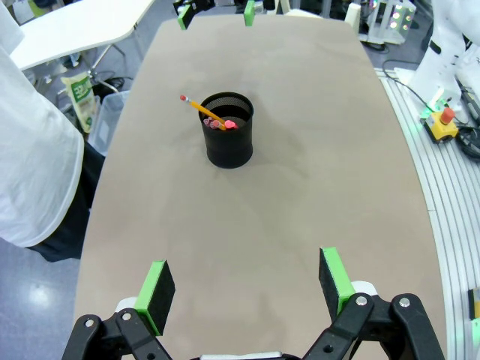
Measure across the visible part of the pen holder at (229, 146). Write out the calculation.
Physical size ≈ 12.4 cm
Edges: (226, 92), (226, 167)
Apparent size = 167 − 92 = 75 px
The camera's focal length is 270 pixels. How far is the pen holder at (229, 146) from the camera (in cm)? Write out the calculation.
Depth = focal length × physical size / apparent size = 270 × 12.4 / 75 = 44.6 cm
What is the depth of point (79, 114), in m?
1.540
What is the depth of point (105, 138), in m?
1.603
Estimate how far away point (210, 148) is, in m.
0.431
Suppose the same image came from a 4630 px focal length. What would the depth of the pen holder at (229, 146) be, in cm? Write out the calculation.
Depth = focal length × physical size / apparent size = 4630 × 12.4 / 75 = 765.5 cm
